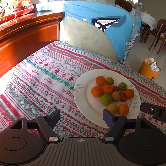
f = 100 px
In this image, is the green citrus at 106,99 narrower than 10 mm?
No

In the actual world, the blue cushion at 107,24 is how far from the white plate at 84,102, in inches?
Estimated: 11.3 in.

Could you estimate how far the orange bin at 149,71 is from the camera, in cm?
Maybe 60.5 cm.

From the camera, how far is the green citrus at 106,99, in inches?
It's roughly 8.9 in from the lens.

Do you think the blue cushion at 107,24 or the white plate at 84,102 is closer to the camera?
Pretty sure it's the white plate.

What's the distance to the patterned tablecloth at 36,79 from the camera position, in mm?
The camera is 270 mm from the patterned tablecloth at 36,79.

